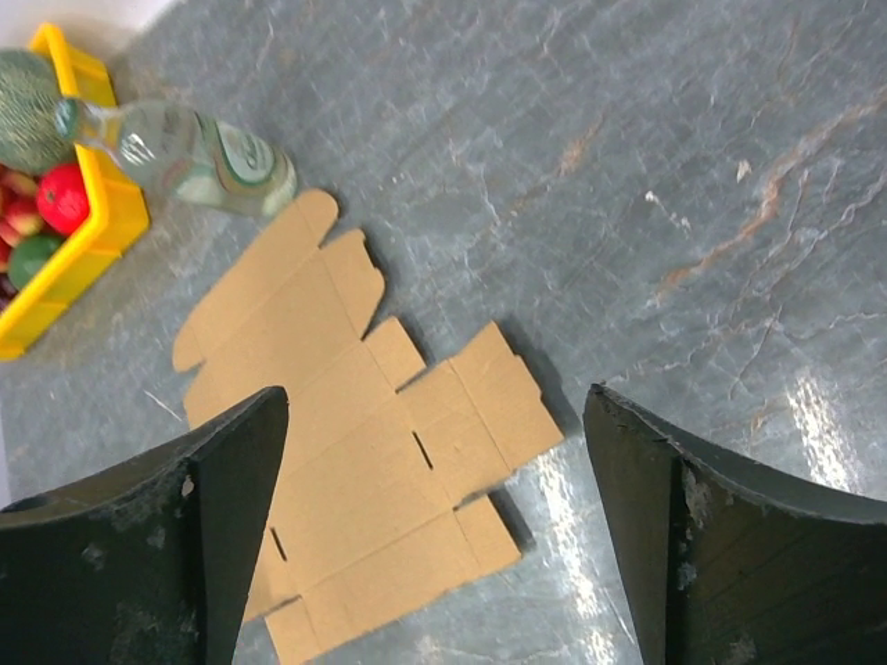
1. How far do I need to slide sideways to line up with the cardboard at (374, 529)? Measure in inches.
Left by 1.9 inches.
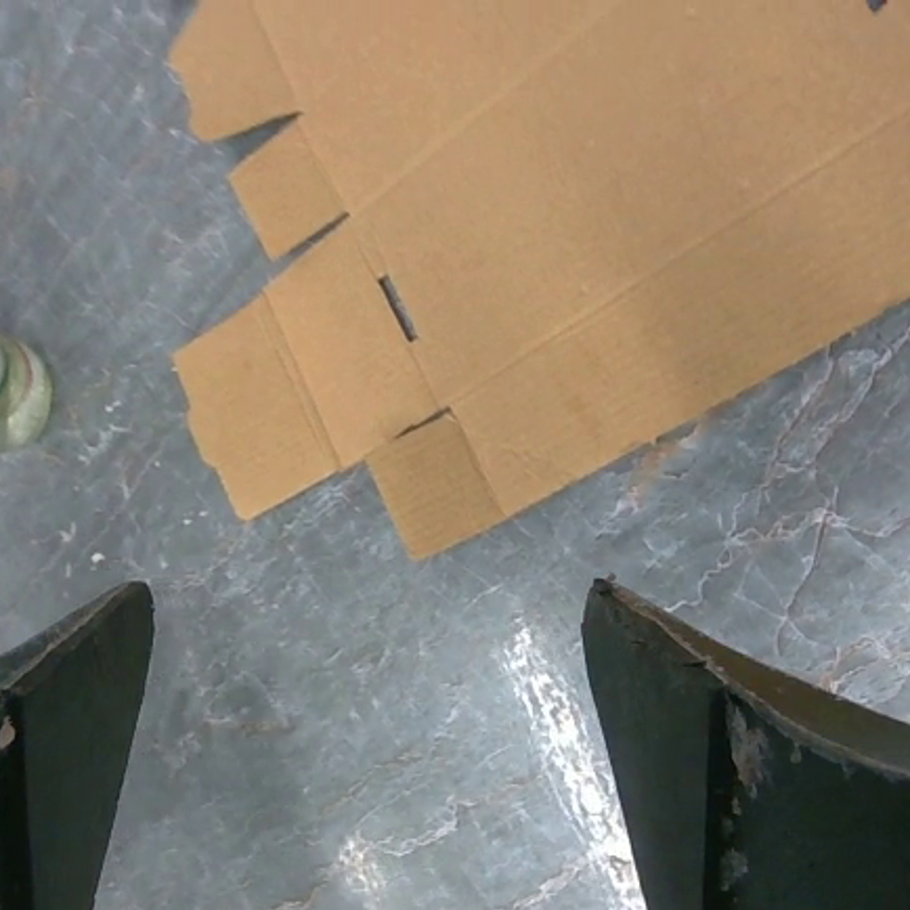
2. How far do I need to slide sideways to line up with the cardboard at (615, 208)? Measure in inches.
Right by 3.4 inches.
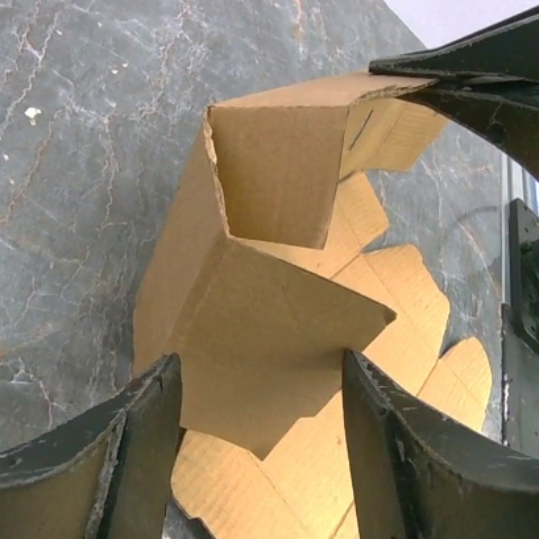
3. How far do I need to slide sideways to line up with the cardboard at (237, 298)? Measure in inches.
Left by 0.2 inches.
